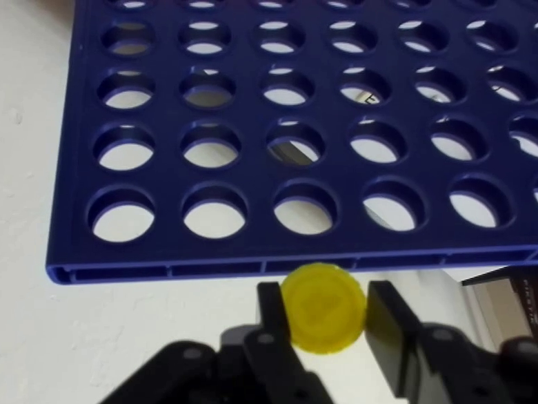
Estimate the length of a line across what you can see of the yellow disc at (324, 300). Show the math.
Real size ≈ 2.9 cm
Endpoints: (317, 263), (335, 353)
Size in the image = √((335 - 317)² + (353 - 263)²) = 92 px
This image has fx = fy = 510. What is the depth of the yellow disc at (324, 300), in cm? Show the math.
Distance = focal length × real size / size in the image = 510 × 2.9 / 92 = 16.1 cm
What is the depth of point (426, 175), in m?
0.192
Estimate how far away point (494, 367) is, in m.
0.119
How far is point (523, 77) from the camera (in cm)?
22.3
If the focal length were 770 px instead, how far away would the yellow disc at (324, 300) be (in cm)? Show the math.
Distance = focal length × real size / size in the image = 770 × 2.9 / 92 = 24.3 cm
